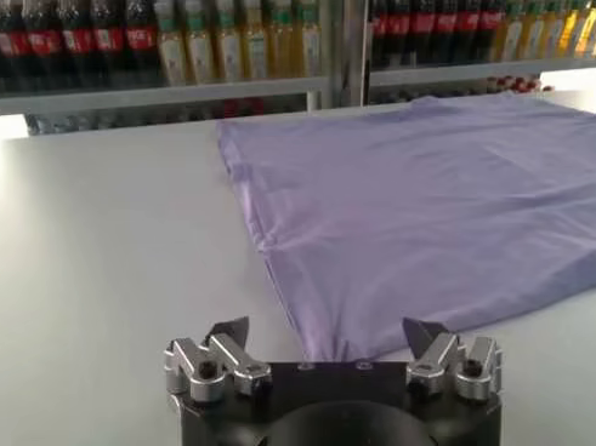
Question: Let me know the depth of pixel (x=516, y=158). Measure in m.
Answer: 0.466 metres.

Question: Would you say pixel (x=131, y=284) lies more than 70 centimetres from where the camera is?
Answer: No.

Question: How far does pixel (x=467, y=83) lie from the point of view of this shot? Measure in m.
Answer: 1.444 metres.

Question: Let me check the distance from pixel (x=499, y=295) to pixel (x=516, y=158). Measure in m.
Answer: 0.258 metres.

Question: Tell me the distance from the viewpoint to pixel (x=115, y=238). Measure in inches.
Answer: 13.5 inches.

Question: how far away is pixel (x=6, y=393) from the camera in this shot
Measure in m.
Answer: 0.220 metres.

